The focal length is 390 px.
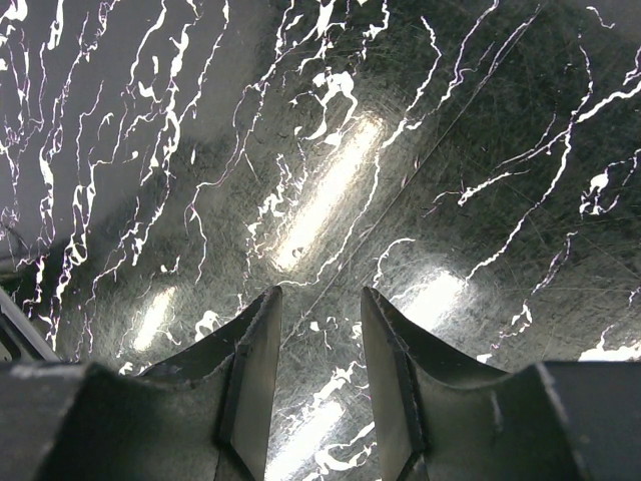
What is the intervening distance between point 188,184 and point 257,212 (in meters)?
0.062

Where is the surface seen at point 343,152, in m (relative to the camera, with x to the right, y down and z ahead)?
(0.010, -0.052, 0.223)

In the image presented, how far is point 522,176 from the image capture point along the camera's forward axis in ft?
0.609

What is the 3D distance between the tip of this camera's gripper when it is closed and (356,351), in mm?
110

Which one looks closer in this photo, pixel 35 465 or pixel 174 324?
pixel 35 465

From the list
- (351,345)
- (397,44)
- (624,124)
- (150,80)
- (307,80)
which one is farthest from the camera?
(150,80)

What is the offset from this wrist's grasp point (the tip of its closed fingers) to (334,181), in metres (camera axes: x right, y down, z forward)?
(0.007, -0.056, 0.080)

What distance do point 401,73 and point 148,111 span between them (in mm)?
187

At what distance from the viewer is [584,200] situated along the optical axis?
0.578ft

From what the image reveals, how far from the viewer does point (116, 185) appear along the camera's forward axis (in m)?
0.315

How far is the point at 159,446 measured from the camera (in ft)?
0.161

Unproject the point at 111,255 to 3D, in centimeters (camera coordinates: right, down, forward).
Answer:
(-18.4, 0.9, 33.7)

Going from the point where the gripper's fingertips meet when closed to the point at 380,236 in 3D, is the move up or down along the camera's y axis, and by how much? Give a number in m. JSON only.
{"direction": "up", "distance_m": 0.024}

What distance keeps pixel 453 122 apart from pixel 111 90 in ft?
0.834

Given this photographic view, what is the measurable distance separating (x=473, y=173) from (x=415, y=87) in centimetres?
5.3

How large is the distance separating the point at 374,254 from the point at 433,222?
0.038m

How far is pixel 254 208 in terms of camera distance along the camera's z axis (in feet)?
0.848

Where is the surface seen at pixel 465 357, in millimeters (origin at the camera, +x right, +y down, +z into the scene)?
(30, 24, 83)

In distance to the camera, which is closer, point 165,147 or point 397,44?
point 397,44

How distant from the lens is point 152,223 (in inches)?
12.02

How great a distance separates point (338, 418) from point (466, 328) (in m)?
0.111

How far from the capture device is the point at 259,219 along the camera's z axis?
25.9 centimetres

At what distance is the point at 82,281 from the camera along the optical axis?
1.195ft

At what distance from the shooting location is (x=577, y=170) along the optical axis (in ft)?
0.574

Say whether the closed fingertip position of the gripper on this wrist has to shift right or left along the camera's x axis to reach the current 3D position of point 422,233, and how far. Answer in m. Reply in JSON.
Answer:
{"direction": "right", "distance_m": 0.055}

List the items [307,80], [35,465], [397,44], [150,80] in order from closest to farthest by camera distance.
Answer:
[35,465]
[397,44]
[307,80]
[150,80]

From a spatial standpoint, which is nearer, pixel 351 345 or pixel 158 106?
pixel 351 345
